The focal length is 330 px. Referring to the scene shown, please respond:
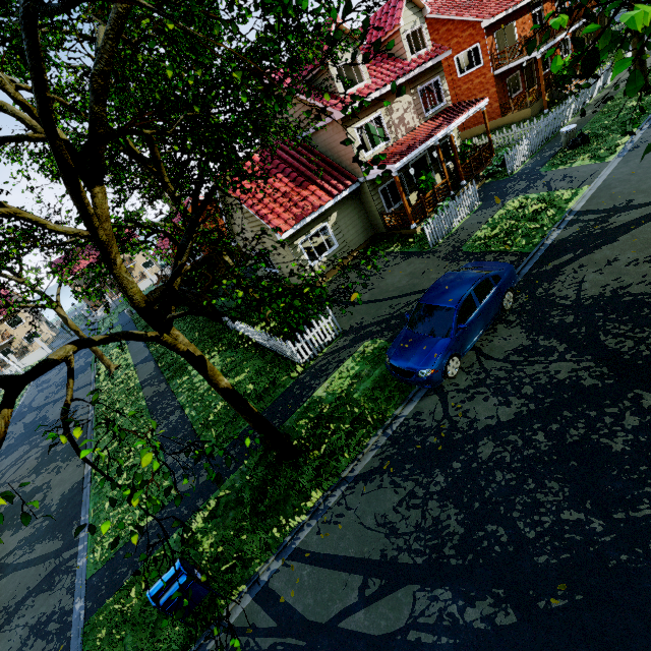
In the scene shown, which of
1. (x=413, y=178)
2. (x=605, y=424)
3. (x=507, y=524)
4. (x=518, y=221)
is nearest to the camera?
(x=507, y=524)

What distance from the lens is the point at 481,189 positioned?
55.6 ft

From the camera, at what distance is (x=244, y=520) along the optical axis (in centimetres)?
760

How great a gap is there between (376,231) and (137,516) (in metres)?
15.9

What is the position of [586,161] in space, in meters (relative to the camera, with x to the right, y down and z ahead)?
(11.38, -7.16, 14.20)

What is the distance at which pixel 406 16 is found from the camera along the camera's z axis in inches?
625

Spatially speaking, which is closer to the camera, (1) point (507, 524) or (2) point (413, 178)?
(1) point (507, 524)

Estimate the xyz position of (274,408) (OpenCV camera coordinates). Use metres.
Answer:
(-1.65, 2.66, 10.44)

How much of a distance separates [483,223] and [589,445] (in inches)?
422

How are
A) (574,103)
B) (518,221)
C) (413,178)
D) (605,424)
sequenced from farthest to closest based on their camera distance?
(574,103) → (413,178) → (518,221) → (605,424)

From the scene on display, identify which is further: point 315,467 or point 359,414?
point 359,414

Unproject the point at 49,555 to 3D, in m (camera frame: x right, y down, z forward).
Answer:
(-8.46, 7.06, 9.97)

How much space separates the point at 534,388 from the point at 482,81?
26549 millimetres

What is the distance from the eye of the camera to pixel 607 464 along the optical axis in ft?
17.2

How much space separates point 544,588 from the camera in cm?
446

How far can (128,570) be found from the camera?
26.4 feet

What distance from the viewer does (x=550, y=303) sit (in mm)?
8594

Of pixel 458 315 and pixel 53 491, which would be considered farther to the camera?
pixel 53 491

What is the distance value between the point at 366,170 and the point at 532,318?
749 cm

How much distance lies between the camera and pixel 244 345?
49.5ft

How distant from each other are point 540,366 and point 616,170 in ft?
35.3

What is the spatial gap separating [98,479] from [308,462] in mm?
9145

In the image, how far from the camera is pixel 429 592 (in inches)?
197
